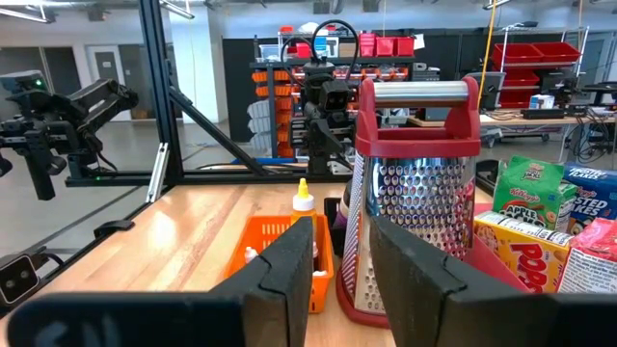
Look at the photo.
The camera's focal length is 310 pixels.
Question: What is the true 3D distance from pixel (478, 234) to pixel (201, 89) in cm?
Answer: 514

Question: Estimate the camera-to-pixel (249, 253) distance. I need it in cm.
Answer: 38

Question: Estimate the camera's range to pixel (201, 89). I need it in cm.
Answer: 492

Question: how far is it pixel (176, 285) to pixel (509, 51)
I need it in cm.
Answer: 379

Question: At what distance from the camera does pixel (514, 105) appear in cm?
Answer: 298

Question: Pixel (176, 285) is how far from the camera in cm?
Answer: 40

